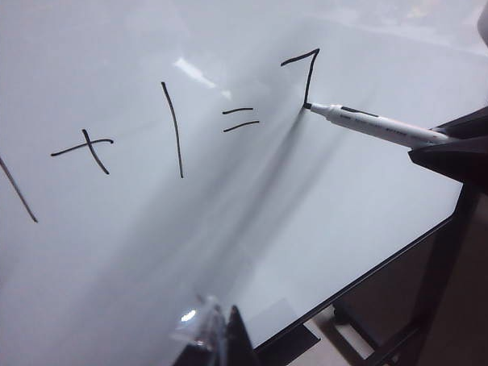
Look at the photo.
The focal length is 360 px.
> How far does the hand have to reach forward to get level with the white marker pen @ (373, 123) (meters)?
0.186 m
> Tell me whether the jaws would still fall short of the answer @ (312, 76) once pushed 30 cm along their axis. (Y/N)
N
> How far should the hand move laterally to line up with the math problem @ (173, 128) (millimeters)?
left 48 mm
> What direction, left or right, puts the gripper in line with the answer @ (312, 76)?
right
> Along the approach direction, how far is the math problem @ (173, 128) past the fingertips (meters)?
0.160 m
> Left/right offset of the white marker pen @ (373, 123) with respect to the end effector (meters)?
right 0.090 m
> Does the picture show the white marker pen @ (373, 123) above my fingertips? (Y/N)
Y
